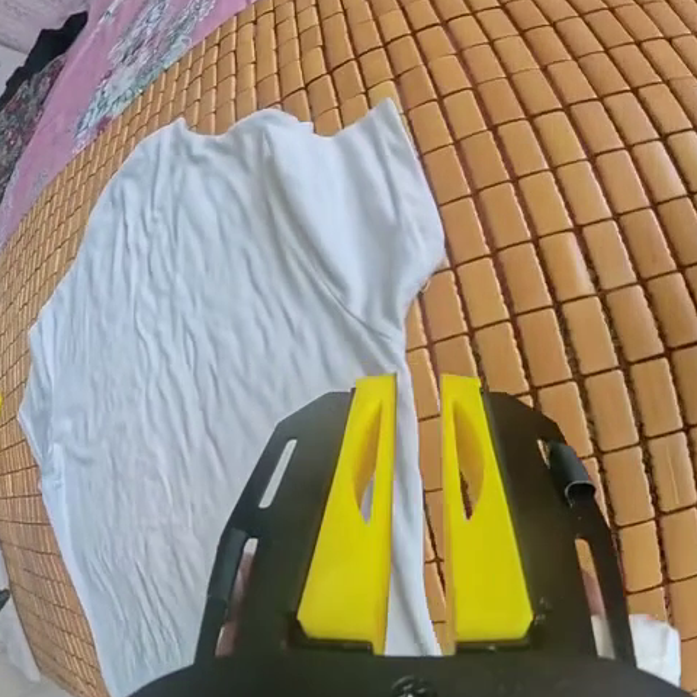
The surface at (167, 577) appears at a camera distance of 319 mm.
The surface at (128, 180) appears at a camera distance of 407 mm.
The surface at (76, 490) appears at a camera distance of 410 mm.
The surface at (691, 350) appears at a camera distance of 159 mm.
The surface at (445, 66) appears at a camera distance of 251 mm.
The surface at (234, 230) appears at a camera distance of 324 mm.
